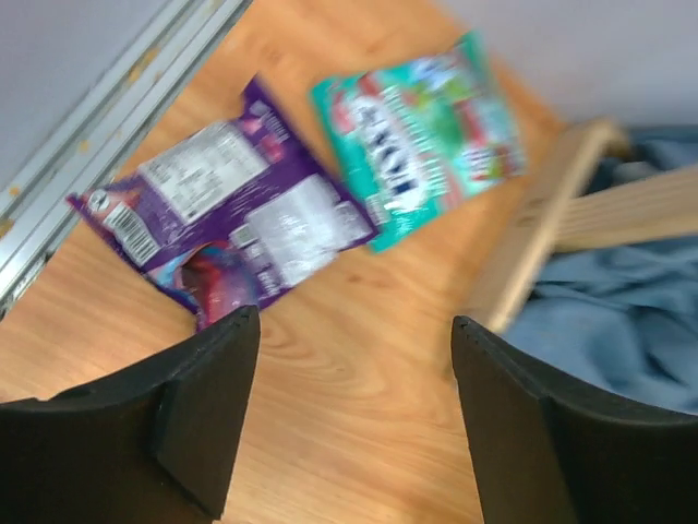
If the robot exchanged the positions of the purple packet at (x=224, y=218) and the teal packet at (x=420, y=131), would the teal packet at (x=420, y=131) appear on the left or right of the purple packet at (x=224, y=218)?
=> Left.
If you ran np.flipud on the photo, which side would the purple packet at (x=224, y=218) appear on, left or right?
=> Left.
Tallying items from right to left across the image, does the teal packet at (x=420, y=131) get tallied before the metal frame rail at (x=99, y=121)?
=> Yes.
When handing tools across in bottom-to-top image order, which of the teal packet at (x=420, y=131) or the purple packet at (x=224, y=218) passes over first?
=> The purple packet.
